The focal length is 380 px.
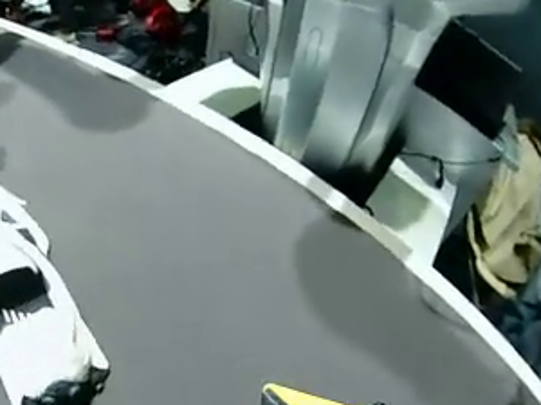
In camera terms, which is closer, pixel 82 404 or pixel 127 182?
pixel 82 404

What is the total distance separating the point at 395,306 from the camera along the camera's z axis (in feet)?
1.405

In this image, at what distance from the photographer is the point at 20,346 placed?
0.705 ft

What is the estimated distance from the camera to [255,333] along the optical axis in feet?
1.160

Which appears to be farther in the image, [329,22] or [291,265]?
[329,22]

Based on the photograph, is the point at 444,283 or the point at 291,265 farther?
the point at 444,283

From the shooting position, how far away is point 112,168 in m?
0.454

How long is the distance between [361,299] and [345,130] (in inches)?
18.70

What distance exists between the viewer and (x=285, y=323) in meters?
0.372

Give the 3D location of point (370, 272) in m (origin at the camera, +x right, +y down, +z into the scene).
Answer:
(0.125, 0.079, 0.452)

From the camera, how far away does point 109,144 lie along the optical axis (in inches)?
19.02

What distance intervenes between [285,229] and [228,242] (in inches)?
3.02

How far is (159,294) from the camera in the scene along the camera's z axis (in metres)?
0.353

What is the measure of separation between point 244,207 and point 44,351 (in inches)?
11.52

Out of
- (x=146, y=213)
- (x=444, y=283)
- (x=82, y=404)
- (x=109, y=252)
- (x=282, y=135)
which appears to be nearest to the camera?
(x=82, y=404)

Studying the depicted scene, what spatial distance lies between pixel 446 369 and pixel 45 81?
0.749 metres

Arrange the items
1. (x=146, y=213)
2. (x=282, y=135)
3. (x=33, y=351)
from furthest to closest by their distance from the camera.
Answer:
(x=282, y=135)
(x=146, y=213)
(x=33, y=351)

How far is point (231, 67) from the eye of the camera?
1.196 meters

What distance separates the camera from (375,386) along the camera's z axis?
1.155 feet

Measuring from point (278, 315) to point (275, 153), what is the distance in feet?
0.872

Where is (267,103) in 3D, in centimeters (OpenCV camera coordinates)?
(0.3, -24.0, 91.7)

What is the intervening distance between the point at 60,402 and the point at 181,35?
94.20 inches

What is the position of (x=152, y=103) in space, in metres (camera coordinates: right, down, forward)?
(-0.179, -0.162, 0.577)
